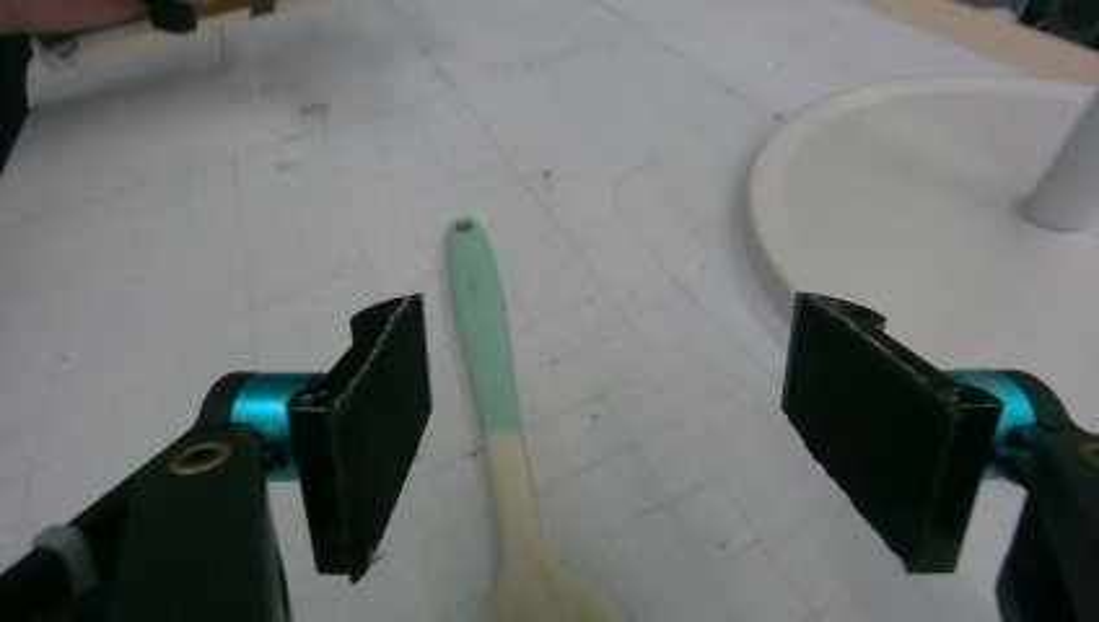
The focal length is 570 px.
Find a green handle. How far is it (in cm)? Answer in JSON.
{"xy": [470, 263], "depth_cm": 22.0}
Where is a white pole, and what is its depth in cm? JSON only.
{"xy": [1064, 203], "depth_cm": 18.8}
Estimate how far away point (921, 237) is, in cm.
19.6
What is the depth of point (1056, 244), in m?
0.188
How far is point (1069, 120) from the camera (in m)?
0.233
